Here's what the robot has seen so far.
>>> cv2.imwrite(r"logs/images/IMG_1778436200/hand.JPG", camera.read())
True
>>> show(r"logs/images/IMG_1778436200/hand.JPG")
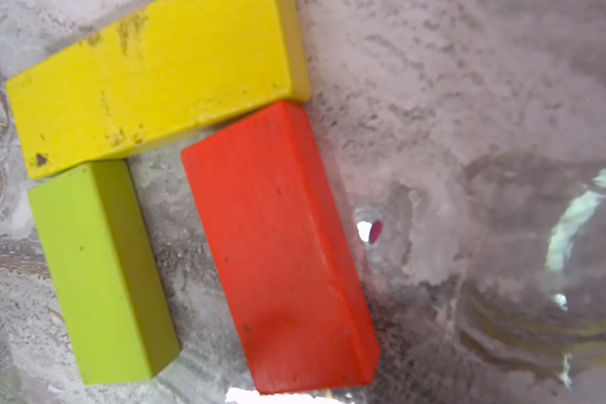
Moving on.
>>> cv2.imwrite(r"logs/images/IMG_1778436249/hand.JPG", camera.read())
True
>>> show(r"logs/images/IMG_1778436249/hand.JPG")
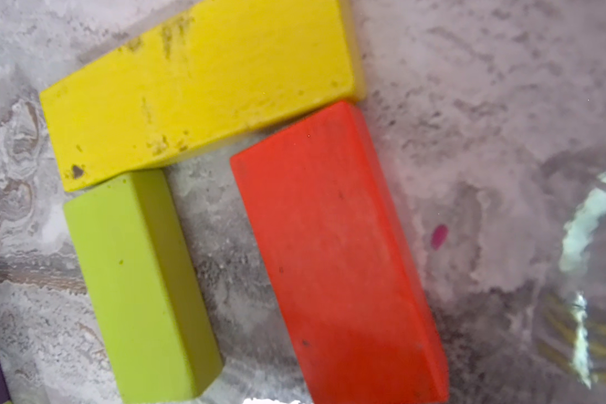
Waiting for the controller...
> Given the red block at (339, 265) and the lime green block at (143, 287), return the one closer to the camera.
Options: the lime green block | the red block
the red block
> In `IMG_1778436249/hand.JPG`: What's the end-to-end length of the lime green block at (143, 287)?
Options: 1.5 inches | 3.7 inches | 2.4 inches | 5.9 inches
2.4 inches
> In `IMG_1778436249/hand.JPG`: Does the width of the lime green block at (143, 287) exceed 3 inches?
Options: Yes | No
No
